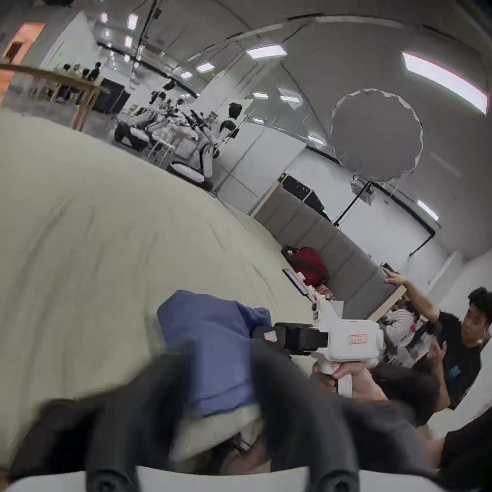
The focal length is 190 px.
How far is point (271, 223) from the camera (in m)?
1.38
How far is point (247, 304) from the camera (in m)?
0.42
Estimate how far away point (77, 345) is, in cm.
13.6
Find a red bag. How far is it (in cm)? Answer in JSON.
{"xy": [304, 260], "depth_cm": 101.5}
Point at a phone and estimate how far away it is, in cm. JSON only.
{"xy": [289, 273], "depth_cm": 87.7}
